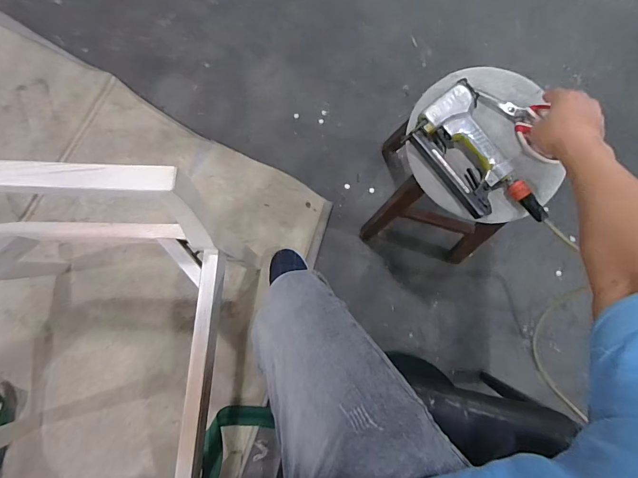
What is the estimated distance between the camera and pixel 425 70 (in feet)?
3.764

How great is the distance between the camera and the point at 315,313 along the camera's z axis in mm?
502

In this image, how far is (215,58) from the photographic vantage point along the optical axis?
112.0 cm

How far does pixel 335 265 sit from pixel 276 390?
55.4 cm

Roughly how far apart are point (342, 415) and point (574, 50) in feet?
4.224

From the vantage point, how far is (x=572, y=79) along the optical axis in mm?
1127

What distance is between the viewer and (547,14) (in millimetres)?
1190

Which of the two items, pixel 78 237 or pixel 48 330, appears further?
pixel 48 330

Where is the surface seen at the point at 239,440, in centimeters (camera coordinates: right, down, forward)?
(-19.7, 50.3, 94.8)

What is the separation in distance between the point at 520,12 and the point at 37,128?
1.497m

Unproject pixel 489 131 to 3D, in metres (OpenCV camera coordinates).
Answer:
(0.288, -0.182, 0.643)

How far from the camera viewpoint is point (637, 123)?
43.46 inches

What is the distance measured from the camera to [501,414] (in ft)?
1.850

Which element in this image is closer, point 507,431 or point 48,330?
point 507,431

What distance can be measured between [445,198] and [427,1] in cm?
89.8

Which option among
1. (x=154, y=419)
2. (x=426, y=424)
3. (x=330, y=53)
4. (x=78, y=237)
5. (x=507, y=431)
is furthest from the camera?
(x=330, y=53)

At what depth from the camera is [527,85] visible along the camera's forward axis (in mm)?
656

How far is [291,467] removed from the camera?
48.6cm

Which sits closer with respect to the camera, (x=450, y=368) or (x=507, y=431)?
(x=507, y=431)

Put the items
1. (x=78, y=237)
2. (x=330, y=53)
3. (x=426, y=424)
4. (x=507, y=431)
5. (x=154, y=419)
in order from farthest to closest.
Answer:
(x=330, y=53)
(x=154, y=419)
(x=78, y=237)
(x=507, y=431)
(x=426, y=424)

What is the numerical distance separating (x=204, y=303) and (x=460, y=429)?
426mm

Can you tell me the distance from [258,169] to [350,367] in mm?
734

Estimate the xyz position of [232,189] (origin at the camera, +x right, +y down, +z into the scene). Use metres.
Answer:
(-0.242, -0.139, 1.063)
